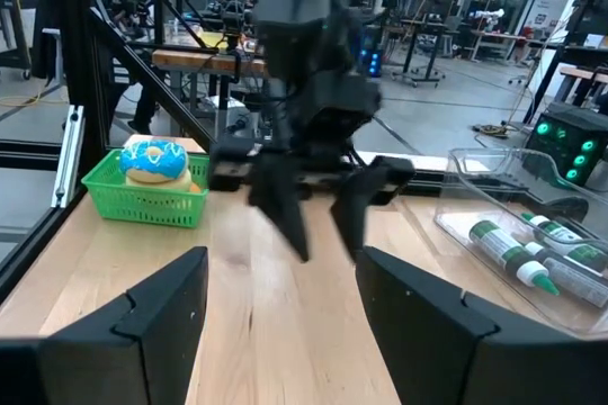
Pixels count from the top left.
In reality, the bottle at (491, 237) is 3 centimetres wide.
